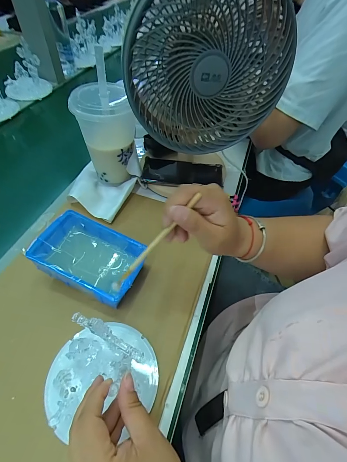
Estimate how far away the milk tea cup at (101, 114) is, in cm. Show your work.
Edge pixels: (97, 45), (116, 185)
True size ≈ 26.3 cm
Size in pixels = √((116 - 97)² + (185 - 45)²) = 141 px
Focal length ≈ 250 px
Depth = focal length · true size / size in pixels = 250 · 26.3 / 141 = 46.6 cm
